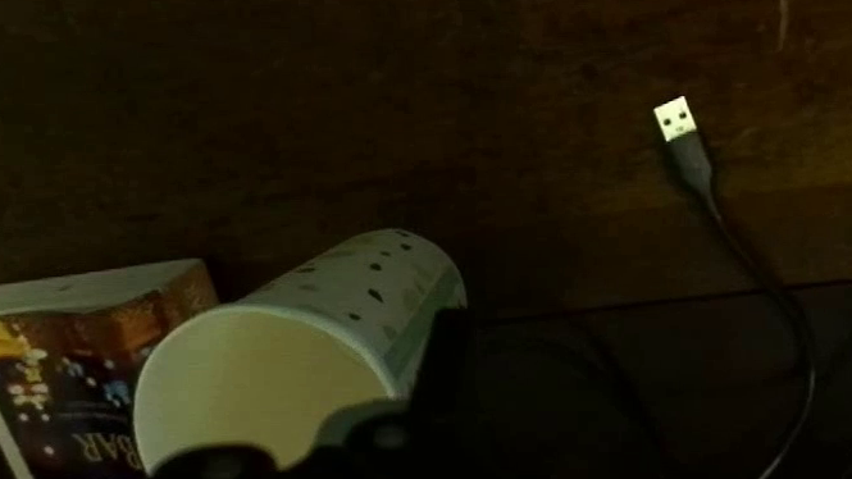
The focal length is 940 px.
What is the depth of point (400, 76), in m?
0.344
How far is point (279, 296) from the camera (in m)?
0.270
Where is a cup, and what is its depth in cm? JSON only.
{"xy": [304, 352], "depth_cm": 26.6}
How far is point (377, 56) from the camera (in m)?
0.343
